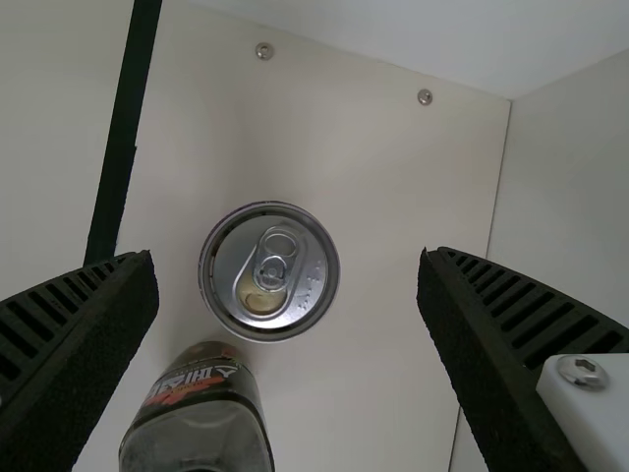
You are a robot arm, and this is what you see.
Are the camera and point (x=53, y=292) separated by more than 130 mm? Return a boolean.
false
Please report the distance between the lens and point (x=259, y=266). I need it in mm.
~149 mm
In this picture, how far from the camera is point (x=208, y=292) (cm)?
~14.9 cm
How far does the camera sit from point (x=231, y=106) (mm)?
~294 mm
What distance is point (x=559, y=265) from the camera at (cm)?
~26.9 cm
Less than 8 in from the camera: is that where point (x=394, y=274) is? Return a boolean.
false
